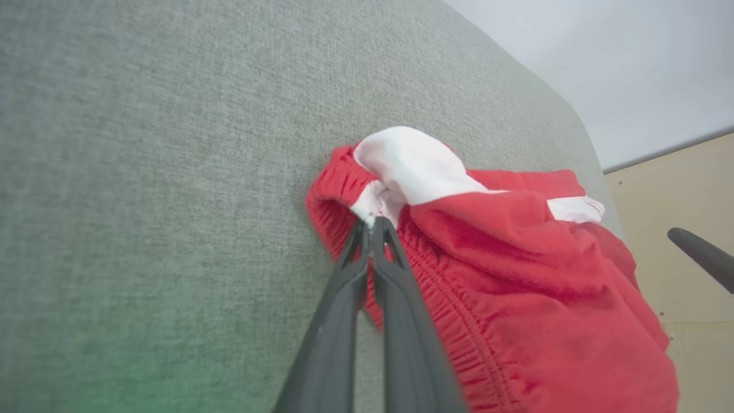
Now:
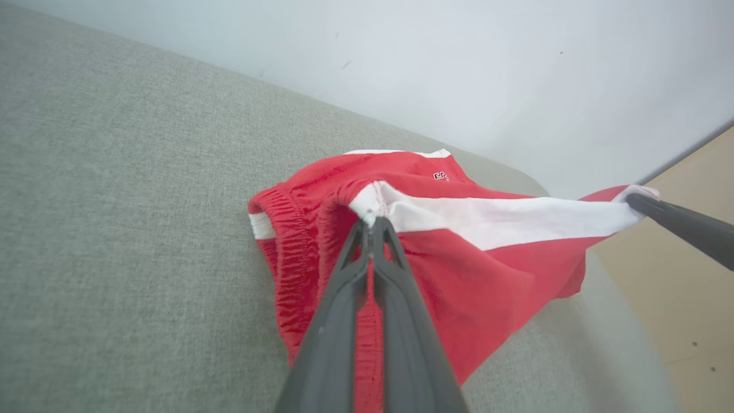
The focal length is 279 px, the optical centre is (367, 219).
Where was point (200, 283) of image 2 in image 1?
[69, 136]
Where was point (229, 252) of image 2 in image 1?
[136, 94]
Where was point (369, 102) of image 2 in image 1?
out of view
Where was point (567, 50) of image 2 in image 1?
out of view
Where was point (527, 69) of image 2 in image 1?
out of view
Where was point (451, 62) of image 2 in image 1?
out of view
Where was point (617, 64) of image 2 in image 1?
out of view
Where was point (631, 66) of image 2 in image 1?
out of view
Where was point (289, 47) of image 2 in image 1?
out of view
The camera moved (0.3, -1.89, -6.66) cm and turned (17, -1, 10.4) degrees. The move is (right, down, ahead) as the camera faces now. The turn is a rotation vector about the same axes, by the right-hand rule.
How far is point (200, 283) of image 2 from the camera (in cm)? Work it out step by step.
Match in image 1: (69, 136)
Lens distortion: too large to triangulate
Depth ≈ 14.4 cm
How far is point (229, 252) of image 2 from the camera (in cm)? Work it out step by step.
Match in image 1: (136, 94)
Lens distortion: too large to triangulate
Depth ≈ 16.1 cm
